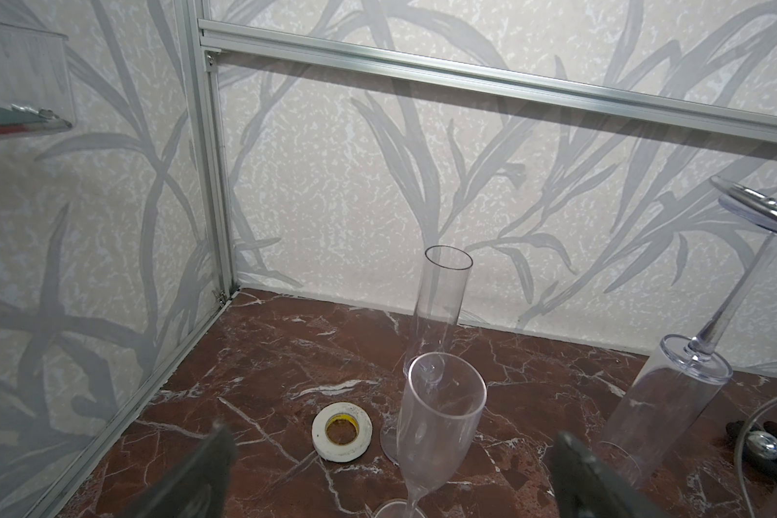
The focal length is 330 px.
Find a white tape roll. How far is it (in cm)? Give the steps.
Pixel: (334, 452)
Opposite edges: (311, 432), (371, 432)
Size in pixels = 371 - 311 = 60 px
True size ≈ 7.3 cm
Depth = focal length · true size / size in pixels = 330 · 7.3 / 60 = 40.1 cm
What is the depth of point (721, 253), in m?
0.573
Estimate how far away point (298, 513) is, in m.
0.333
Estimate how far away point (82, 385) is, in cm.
39.0
